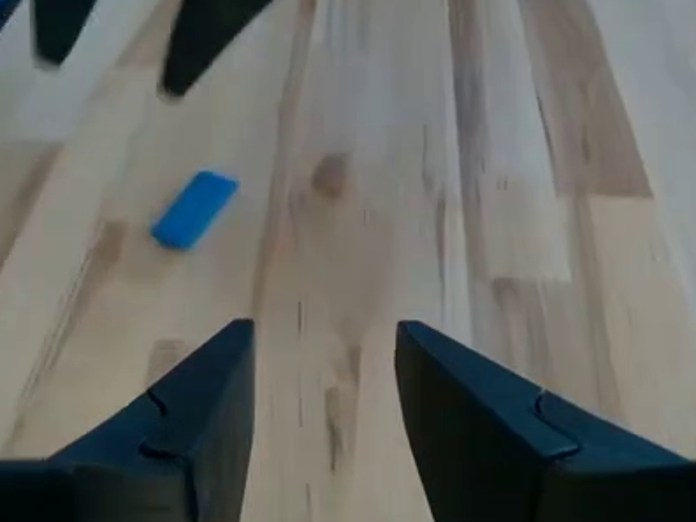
- how much further forward from the gripper tips to the small blue eraser seen at <181, 225>
- ~16.3 cm
- Which direction, left or right, aligns the end effector with the small blue eraser seen at <181, 225>?
- Left
